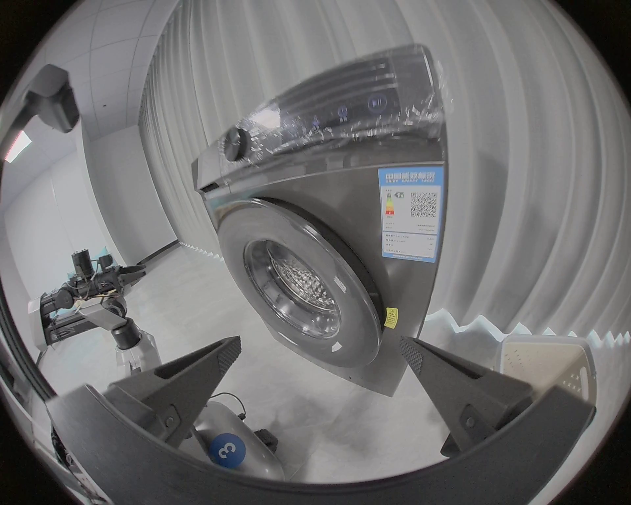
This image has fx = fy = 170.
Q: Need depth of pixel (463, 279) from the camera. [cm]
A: It's roughly 57.5 cm from the lens.
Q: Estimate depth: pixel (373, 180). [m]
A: Somewhere near 0.177 m.
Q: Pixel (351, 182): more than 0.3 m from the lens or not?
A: No
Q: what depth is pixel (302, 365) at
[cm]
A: That's 67.5 cm.
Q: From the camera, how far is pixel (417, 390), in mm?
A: It's roughly 468 mm from the lens.
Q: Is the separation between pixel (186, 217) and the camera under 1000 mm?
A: No
